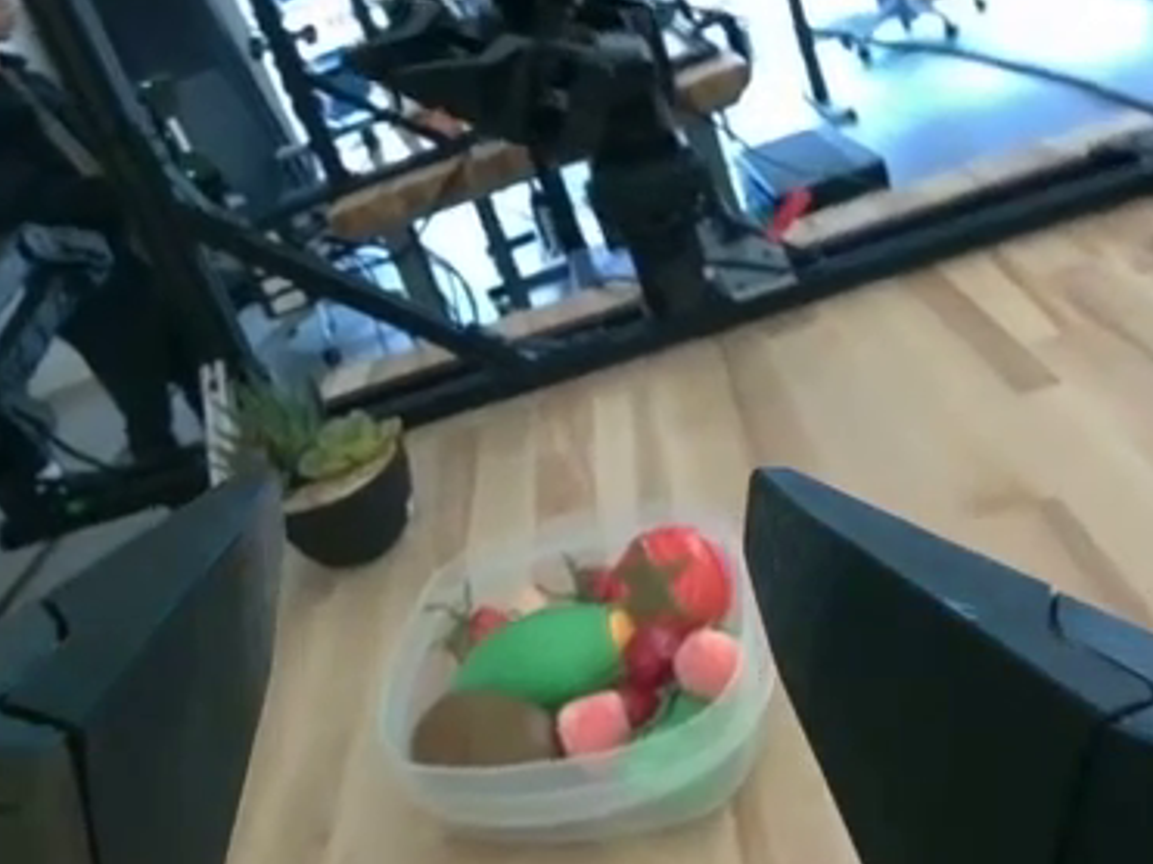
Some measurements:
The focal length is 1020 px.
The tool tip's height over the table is 0.271m.
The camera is 0.328m above the table.
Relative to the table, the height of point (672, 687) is 0.033m.
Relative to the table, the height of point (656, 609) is 0.043m.
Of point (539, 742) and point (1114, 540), point (1114, 540) is lower.
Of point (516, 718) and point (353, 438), point (516, 718) is lower.
